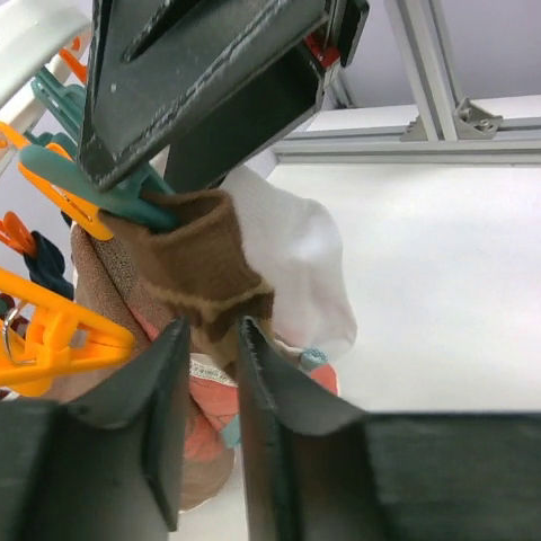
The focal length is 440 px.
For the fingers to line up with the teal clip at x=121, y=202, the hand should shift 2.8 centimetres left.
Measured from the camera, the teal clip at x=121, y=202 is 13.6 centimetres away.
